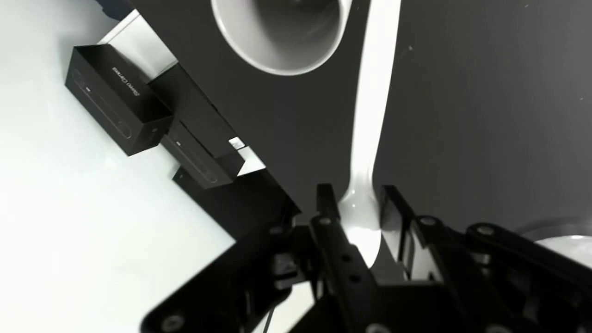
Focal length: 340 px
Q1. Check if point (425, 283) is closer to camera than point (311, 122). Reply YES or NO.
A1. YES

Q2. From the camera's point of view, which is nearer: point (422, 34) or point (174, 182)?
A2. Point (422, 34) sits closer.

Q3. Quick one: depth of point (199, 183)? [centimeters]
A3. 82.2 centimetres or so.

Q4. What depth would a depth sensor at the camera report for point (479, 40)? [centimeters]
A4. Roughly 30.6 centimetres.

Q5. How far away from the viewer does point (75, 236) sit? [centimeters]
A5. About 66.9 centimetres.

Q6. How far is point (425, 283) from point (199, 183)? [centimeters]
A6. ~77.4 centimetres

